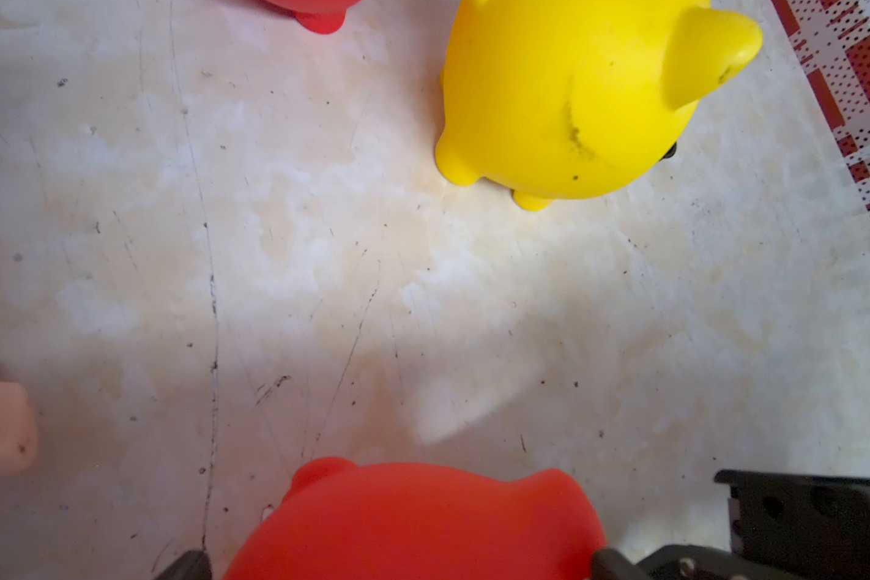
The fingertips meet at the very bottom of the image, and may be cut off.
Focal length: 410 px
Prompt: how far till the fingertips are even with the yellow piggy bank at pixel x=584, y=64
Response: 116 mm

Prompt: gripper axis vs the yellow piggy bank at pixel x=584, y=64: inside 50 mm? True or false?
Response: false

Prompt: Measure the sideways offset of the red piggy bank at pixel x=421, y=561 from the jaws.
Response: right 5 mm

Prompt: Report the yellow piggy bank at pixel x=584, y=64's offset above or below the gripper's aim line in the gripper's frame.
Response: up 104 mm

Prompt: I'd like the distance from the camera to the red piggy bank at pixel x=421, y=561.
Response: 85 mm

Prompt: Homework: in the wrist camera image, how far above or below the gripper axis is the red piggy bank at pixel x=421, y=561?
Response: up 12 mm

